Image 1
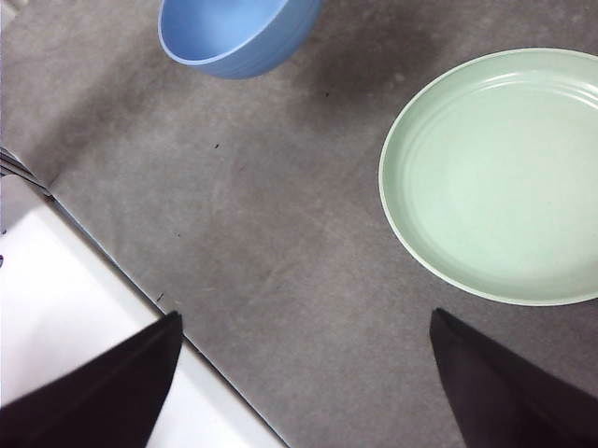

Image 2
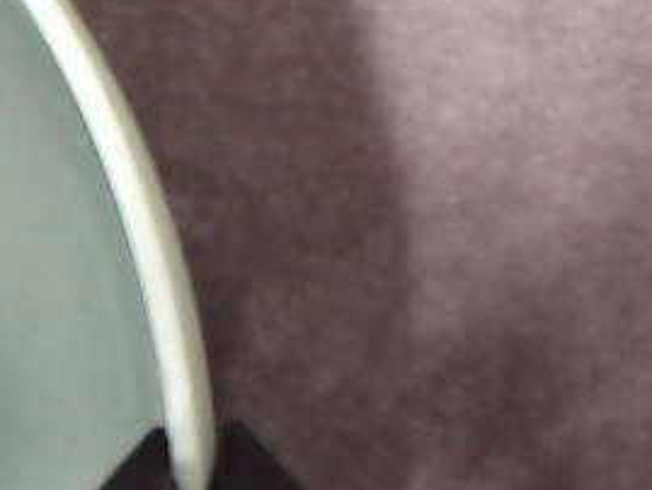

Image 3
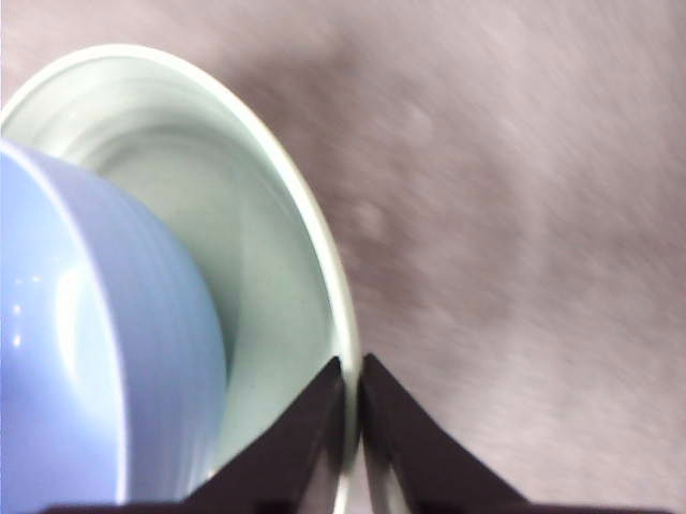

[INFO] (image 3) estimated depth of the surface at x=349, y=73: 213 mm.
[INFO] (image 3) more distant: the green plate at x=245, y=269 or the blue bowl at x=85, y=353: The blue bowl.
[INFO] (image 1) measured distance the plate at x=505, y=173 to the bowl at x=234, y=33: 249 mm.
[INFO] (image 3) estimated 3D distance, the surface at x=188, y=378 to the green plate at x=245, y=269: 49 mm.
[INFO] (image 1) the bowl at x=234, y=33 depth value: 361 mm.
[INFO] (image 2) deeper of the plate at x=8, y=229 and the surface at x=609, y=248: The plate at x=8, y=229.
